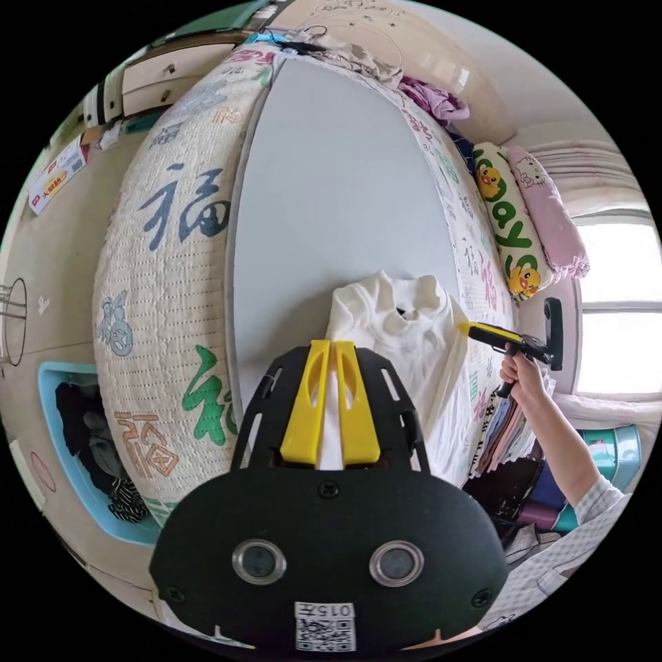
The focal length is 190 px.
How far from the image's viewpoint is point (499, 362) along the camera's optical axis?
0.587m

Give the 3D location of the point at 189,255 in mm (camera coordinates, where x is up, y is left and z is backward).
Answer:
(76, 133, -138)

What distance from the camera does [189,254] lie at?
13.8 centimetres

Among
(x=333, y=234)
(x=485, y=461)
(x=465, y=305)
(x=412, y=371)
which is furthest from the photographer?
(x=485, y=461)

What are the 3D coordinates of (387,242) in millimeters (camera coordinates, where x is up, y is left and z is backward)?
(132, -73, -241)

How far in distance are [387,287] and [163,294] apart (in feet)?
0.730

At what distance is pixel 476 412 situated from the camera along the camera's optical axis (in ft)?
1.495

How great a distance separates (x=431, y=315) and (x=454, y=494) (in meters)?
0.248

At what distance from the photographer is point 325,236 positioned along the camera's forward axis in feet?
0.625

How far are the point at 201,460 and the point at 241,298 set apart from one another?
160 mm

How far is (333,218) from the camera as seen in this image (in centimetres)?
19.6

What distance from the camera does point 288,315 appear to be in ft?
0.557

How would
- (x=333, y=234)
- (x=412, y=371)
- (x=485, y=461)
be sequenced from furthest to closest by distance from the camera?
(x=485, y=461) → (x=412, y=371) → (x=333, y=234)

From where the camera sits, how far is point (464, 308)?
38.0cm

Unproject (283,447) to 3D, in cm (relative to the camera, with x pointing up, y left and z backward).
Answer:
(-3.9, 1.8, -6.2)

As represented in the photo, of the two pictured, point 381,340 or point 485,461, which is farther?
point 485,461

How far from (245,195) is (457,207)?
23.86 inches

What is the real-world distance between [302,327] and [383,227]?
0.185m

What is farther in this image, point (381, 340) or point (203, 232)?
point (381, 340)

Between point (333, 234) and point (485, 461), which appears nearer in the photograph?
point (333, 234)

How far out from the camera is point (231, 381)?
0.495 feet

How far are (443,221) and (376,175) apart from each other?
20.6 centimetres

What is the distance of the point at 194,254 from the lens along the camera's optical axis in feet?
0.461
